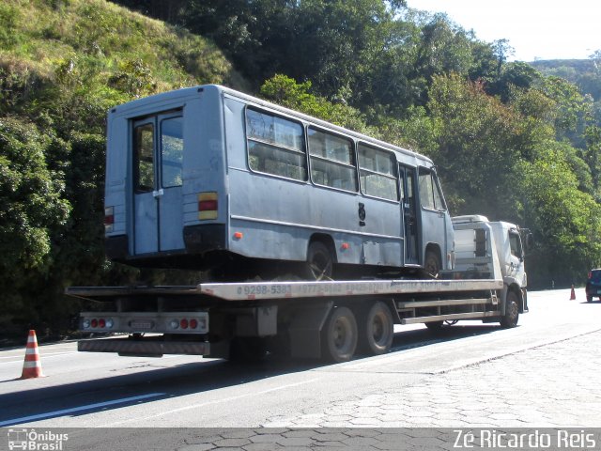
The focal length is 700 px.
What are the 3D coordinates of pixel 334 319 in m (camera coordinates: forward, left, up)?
(10.66, -0.52, -1.43)

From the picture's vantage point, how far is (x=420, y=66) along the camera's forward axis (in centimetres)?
6353

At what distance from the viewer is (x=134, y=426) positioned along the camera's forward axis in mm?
6809

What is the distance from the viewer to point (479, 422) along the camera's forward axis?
652 cm

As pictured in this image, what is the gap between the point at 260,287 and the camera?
894 cm

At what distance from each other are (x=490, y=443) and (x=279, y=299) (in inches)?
172

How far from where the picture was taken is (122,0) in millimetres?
49000

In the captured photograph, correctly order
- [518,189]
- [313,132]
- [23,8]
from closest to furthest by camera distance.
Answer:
[313,132]
[23,8]
[518,189]

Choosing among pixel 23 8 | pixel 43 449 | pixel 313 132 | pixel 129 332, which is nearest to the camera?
pixel 43 449

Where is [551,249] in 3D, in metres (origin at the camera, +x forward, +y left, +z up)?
(51.72, -18.49, -1.76)

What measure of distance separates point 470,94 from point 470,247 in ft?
107

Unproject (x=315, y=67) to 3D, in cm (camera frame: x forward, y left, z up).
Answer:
(5091, -112, 1147)

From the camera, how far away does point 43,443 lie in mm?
6238

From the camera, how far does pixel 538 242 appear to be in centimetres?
5006

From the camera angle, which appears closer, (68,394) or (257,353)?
(68,394)

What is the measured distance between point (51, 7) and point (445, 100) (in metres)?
26.3

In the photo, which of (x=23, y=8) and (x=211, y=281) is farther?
(x=23, y=8)

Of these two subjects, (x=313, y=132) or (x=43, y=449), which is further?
(x=313, y=132)

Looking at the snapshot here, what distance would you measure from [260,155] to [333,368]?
128 inches

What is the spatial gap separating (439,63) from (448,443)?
6225cm

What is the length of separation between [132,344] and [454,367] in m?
4.44

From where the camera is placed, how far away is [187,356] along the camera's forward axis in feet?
43.3

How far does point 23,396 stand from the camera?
900 cm
